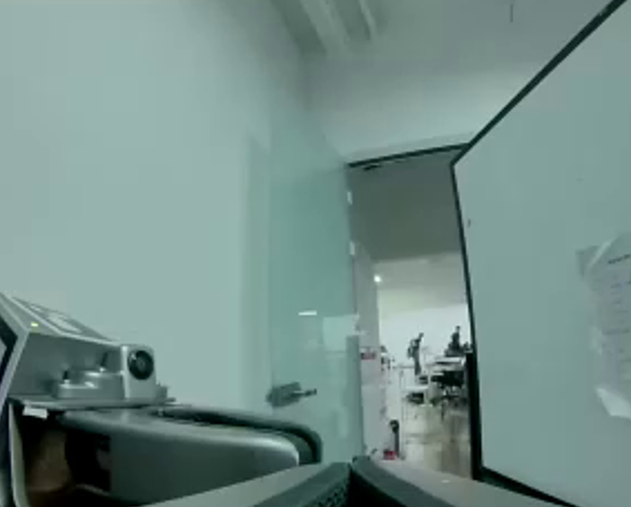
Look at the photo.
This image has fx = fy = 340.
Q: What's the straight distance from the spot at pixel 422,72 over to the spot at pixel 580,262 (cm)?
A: 211.8
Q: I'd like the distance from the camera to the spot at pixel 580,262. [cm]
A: 48.9
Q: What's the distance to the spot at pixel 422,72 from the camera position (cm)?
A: 215.5
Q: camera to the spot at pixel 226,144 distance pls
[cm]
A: 143.8
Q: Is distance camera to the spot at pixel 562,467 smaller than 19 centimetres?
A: No
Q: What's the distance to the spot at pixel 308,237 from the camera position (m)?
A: 1.690
